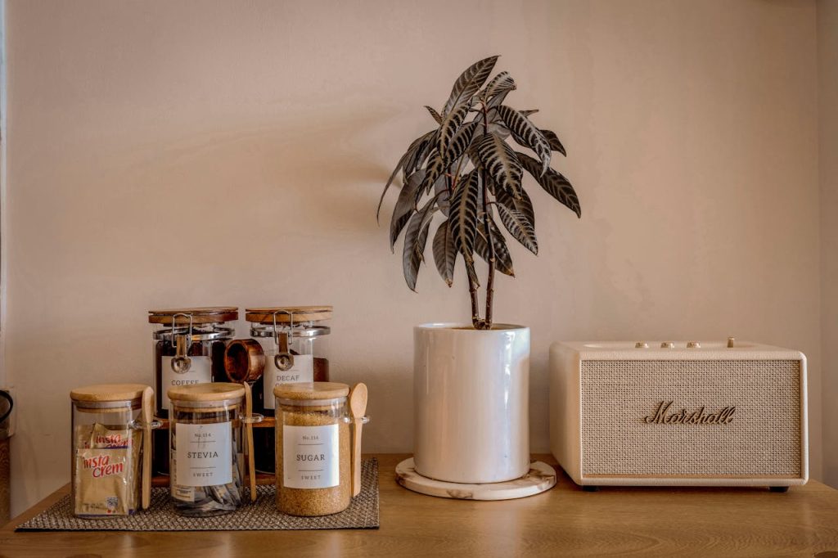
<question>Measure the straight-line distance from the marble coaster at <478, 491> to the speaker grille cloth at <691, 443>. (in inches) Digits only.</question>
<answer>9.2</answer>
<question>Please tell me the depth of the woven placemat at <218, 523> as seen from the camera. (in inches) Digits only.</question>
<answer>39.8</answer>
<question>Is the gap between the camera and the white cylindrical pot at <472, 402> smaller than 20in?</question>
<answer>no</answer>
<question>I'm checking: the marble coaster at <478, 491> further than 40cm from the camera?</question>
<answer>yes</answer>
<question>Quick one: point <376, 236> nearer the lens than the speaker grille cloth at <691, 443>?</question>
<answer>no</answer>
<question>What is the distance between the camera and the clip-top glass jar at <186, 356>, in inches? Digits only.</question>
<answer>44.0</answer>
